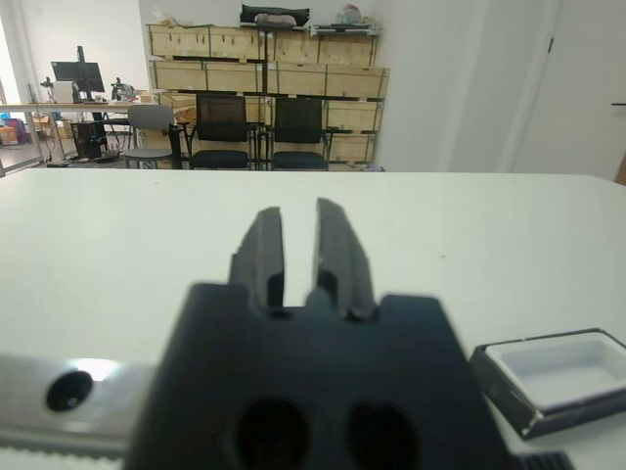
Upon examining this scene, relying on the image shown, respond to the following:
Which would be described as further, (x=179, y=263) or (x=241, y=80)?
(x=241, y=80)

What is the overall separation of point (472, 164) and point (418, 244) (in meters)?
2.073

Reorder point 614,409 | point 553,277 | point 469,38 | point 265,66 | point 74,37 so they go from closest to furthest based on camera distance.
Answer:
point 614,409, point 553,277, point 469,38, point 265,66, point 74,37

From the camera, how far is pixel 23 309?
0.737ft

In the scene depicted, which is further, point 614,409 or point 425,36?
point 425,36

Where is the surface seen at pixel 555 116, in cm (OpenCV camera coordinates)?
(147.2, -68.4, 160.7)

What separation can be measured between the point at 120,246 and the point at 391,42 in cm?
265.4

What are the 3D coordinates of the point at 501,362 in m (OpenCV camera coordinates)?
(0.122, 0.075, 0.170)

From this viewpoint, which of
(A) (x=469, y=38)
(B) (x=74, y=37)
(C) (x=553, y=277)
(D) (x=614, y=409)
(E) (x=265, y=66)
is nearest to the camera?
(D) (x=614, y=409)

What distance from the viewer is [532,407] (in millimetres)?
143

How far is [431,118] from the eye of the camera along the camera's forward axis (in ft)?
7.047

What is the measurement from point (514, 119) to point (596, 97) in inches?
17.63

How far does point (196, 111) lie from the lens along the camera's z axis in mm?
2383

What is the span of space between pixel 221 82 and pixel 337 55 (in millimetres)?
1015

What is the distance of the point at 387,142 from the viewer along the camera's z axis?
244.6 centimetres

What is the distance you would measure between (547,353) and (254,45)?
280.8 centimetres

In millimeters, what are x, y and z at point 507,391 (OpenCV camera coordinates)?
(117, 86, 158)

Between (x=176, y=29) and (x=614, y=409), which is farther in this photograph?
(x=176, y=29)

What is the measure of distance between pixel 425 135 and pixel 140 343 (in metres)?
2.441

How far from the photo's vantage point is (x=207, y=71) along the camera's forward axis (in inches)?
95.22

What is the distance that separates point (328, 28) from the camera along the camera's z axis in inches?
92.81

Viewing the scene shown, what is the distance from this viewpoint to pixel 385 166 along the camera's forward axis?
8.225ft

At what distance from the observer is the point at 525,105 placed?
175.5cm
